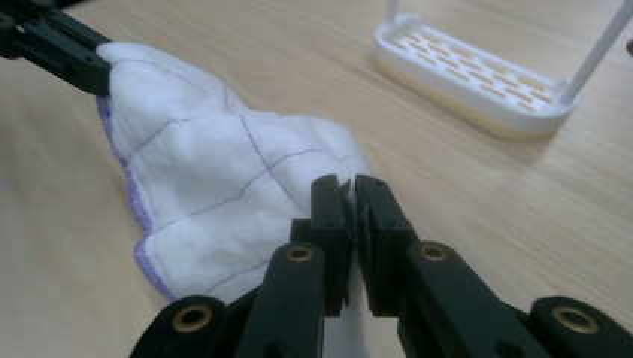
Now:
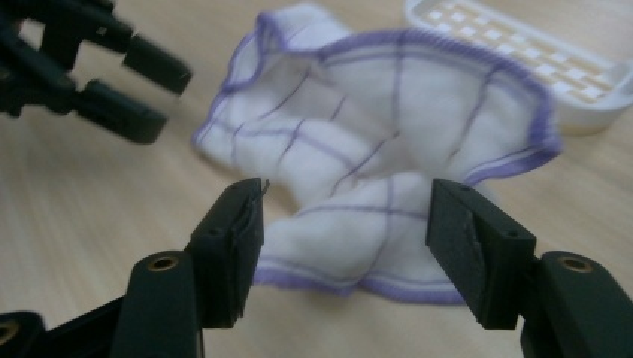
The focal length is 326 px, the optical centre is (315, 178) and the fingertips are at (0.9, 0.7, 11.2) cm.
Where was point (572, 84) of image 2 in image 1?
[520, 97]
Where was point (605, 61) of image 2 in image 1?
[547, 79]
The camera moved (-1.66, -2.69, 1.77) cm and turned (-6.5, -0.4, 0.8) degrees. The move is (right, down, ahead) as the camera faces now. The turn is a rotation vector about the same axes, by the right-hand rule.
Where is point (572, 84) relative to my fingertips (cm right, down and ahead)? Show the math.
In image 1: (520, 97)
Lens distortion: small
With the camera's turn undone = (520, 97) rotated by (6.5, 0.4, -0.8) degrees = (529, 53)
Shift in x = 529 - 572 = -43 px
Pixels from centre = 529 - 315 = 214 px
Depth = (focal length * move right - pixels from centre * move ahead) / shift = (326 * (-1.66) - 214 * 1.77) / (-43) = (-541.16 - 378.78) / (-43) = -919.94 / (-43) = 21.4 cm
Right of the camera: about 17.1 cm
Down from the camera: about -6.3 cm
Offset = (right, down, depth) - fingertips = (17.1, -6.3, 21.4) - (0.9, 0.7, 11.2) = (16.2, -7.0, 10.2) cm
Between the fingers? no
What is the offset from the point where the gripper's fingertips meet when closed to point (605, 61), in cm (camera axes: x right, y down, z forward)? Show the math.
In image 1: (547, 79)
Lens distortion: small
With the camera's turn undone = (547, 79) rotated by (6.5, 0.4, -0.8) degrees = (559, 33)
Shift in x = 559 - 605 = -46 px
Pixels from centre = 559 - 315 = 244 px
Depth = (focal length * move right - pixels from centre * move ahead) / shift = (326 * (-1.66) - 244 * 1.77) / (-46) = (-541.16 - 431.88) / (-46) = -973.04 / (-46) = 21.2 cm
Right of the camera: about 19.0 cm
Down from the camera: about -7.7 cm
Offset = (right, down, depth) - fingertips = (19.0, -7.7, 21.2) - (0.9, 0.7, 11.2) = (18.1, -8.4, 10.0) cm
Between the fingers? no
